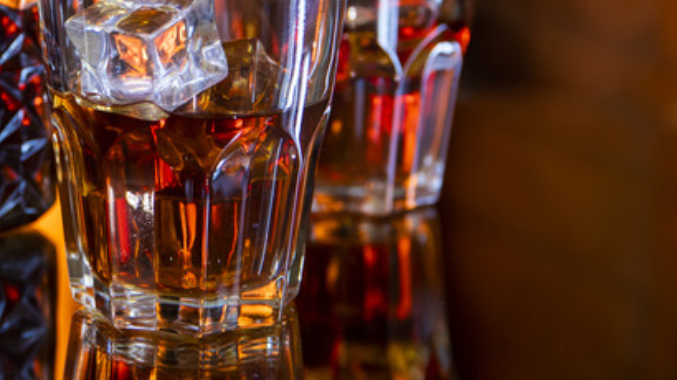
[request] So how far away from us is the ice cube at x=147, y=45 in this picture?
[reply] 598 mm
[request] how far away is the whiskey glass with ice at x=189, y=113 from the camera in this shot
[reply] 608 mm
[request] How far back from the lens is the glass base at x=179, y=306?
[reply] 620 mm
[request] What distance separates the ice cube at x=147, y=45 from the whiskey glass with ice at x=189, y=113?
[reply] 23 mm
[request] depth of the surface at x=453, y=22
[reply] 721 mm
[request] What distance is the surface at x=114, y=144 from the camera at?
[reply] 618 mm
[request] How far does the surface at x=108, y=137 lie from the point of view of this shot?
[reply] 619 mm
